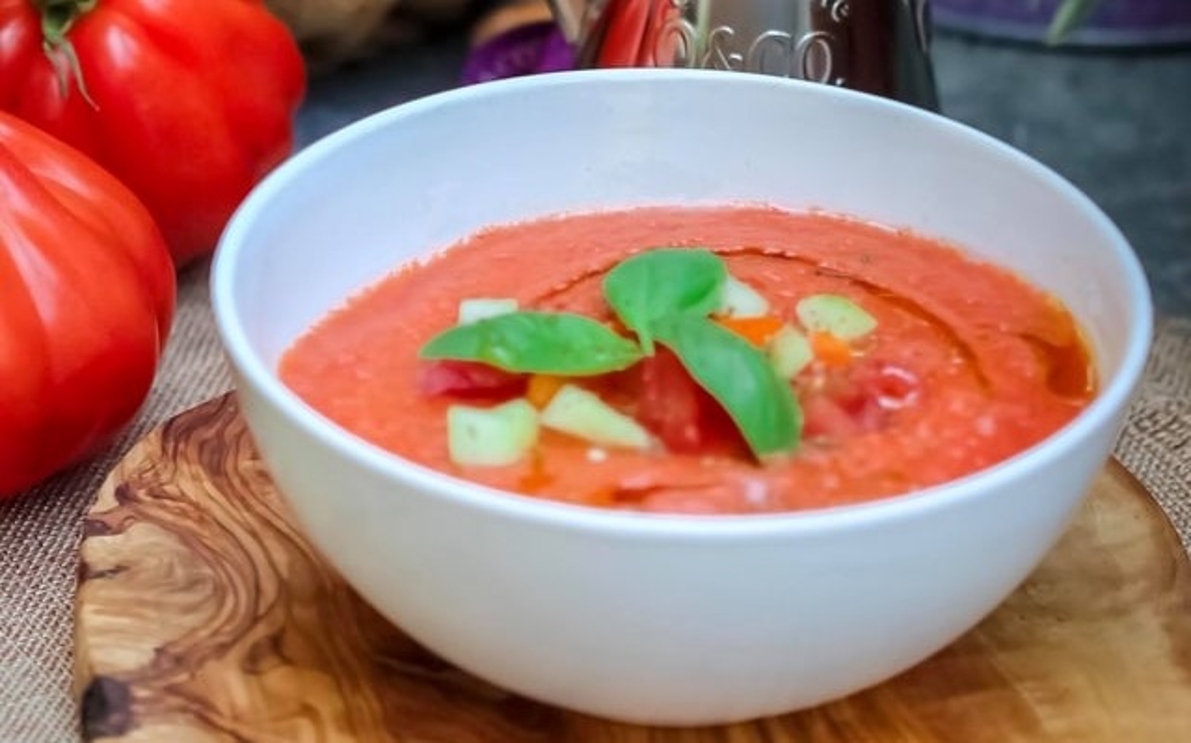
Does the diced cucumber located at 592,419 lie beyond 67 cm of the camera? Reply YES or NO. NO.
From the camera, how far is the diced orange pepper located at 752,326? 42.4 cm.
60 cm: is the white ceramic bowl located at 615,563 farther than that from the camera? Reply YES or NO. NO.
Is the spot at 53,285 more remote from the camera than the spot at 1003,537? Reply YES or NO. YES.
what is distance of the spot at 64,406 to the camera 48.0 cm.
